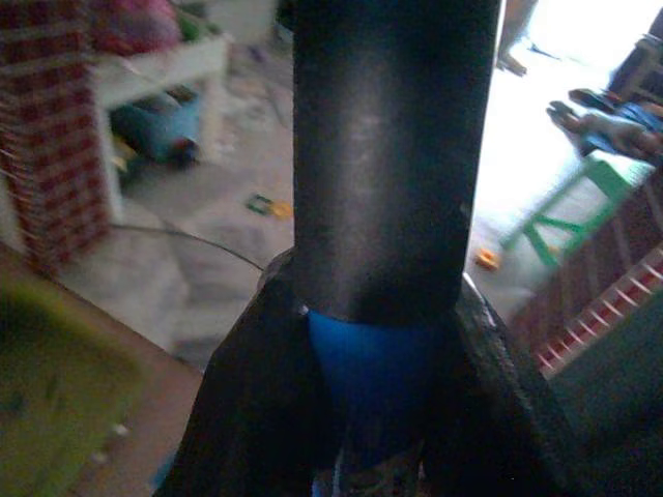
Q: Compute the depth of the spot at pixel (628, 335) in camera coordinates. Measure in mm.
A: 456 mm
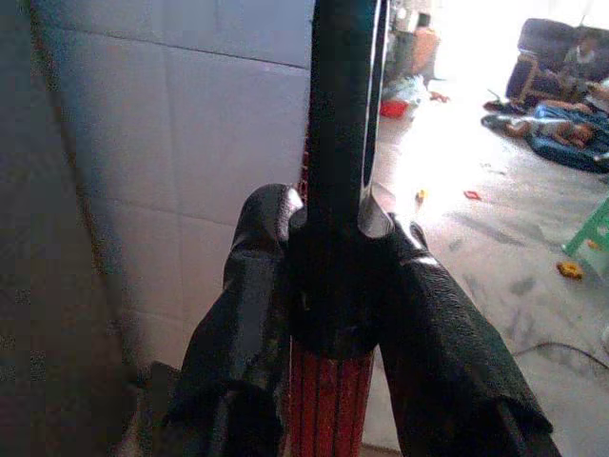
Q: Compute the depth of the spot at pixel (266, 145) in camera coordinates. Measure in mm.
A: 505 mm
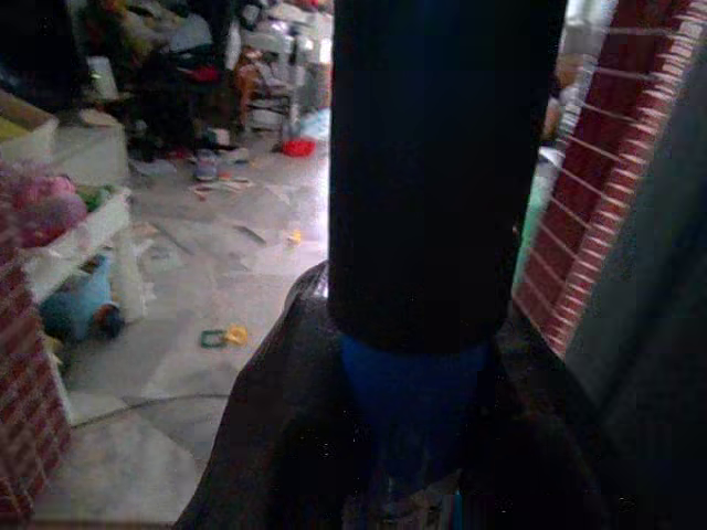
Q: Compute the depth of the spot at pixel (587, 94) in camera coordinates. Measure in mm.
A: 680 mm
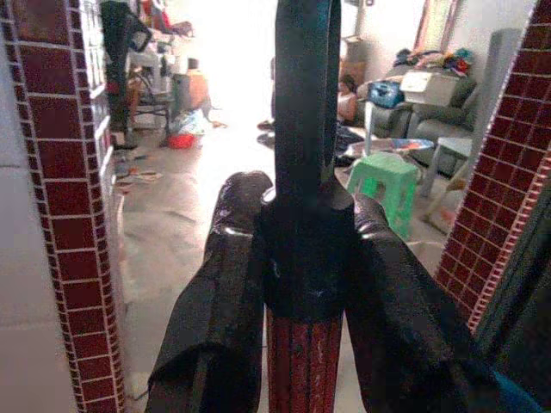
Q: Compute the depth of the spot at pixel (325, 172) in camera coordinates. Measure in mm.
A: 75 mm
